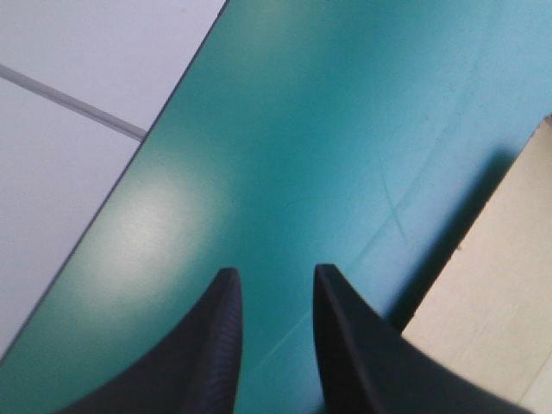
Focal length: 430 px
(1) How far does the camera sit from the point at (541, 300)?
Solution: ~0.288 metres
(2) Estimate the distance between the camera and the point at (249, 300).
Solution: ~0.302 metres
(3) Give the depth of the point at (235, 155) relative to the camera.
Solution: ~0.320 metres
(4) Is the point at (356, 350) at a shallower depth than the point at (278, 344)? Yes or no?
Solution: Yes
